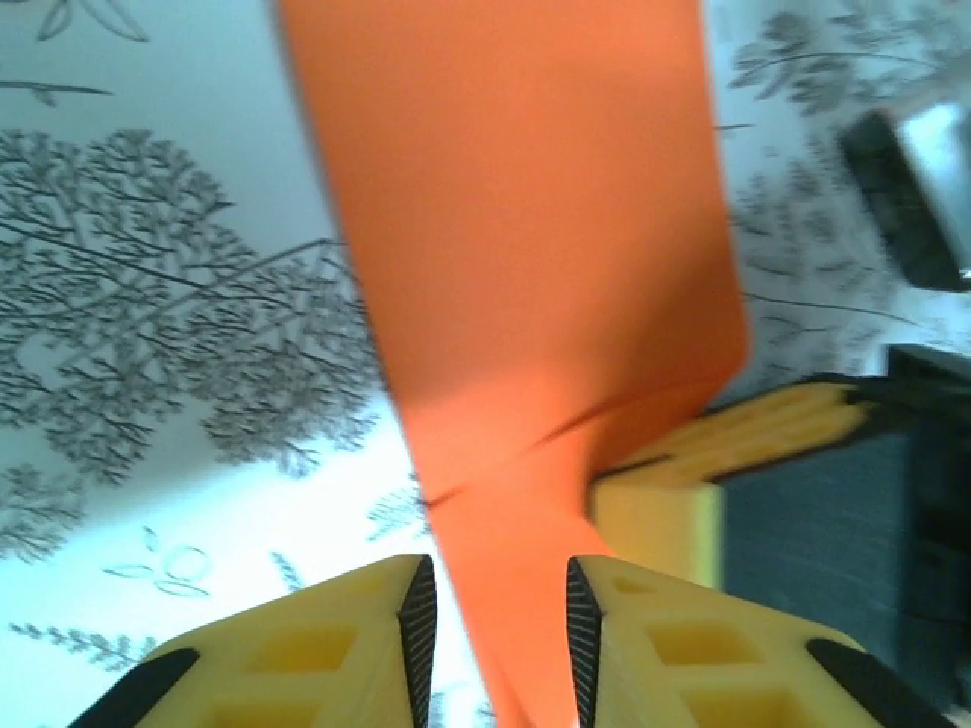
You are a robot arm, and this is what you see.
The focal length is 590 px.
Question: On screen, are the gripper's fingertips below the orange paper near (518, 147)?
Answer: Yes.

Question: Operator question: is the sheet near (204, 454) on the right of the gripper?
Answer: No.

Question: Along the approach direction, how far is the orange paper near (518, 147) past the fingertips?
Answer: Depth-wise, along the approach, the orange paper near (518, 147) lies in front of the fingers by 6.6 centimeters.

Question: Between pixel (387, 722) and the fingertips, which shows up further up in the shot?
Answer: The fingertips are further up in the shot.

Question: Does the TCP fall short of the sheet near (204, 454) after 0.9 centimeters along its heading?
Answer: Yes.

